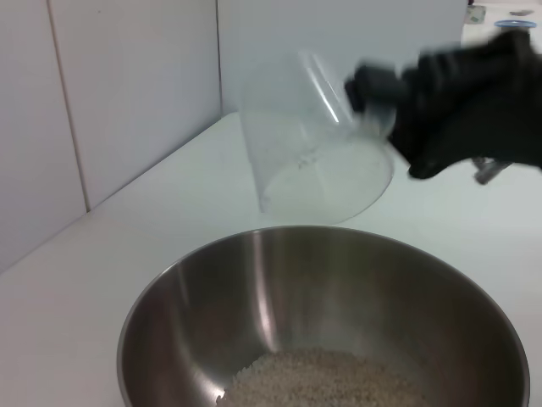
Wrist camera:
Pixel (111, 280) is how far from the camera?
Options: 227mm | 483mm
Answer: 483mm
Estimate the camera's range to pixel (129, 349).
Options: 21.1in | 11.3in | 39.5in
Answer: 11.3in
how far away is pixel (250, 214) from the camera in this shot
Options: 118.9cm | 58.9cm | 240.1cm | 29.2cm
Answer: 58.9cm
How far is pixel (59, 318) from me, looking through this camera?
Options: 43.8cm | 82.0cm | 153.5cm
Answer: 43.8cm
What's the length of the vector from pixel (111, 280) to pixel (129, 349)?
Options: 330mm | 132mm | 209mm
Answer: 209mm
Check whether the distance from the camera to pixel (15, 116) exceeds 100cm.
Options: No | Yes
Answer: No
